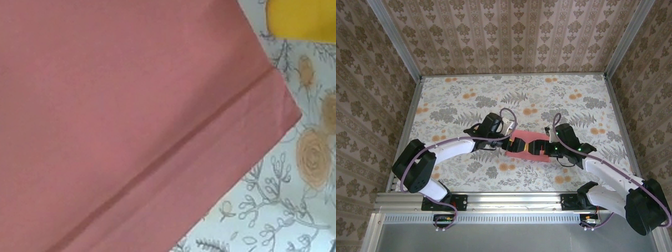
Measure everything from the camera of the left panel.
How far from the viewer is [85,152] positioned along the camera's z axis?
0.574ft

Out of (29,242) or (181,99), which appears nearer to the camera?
(29,242)

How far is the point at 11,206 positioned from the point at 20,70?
46mm

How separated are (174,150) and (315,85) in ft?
0.572

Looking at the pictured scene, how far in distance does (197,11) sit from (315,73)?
16.5cm

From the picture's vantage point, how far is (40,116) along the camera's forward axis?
0.166 metres

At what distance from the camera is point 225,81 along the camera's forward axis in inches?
7.82

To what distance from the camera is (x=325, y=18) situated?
0.182m

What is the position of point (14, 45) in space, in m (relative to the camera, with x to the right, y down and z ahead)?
(-0.053, -0.028, 0.164)

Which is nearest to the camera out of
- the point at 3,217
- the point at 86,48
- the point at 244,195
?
the point at 3,217

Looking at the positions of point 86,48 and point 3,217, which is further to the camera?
point 86,48

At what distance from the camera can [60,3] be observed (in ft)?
0.584

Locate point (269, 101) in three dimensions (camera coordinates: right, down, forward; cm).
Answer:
(4.4, -1.1, 21.5)

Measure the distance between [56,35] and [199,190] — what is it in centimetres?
8.2

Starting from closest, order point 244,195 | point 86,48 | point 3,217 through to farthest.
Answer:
point 3,217 → point 86,48 → point 244,195

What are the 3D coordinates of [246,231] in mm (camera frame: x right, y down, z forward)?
(42, 57, 270)

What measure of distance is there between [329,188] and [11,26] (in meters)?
0.242

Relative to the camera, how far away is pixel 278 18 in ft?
0.587

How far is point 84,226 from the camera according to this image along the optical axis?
0.169 meters

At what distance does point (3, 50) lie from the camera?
0.161 meters

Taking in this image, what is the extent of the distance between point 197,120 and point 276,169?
0.115m

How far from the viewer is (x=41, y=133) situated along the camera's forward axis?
166 mm
